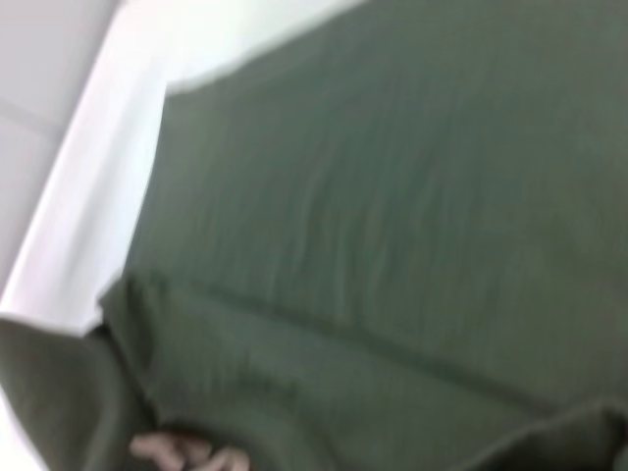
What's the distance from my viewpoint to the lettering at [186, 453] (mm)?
Roughly 401 mm.
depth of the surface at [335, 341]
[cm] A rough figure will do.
Roughly 36 cm.
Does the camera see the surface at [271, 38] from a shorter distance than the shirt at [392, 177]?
No.
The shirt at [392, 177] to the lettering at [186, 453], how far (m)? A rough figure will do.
Roughly 0.23 m.
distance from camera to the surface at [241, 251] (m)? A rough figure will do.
Roughly 0.46 m.
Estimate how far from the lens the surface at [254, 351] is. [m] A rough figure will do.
Roughly 0.40 m.
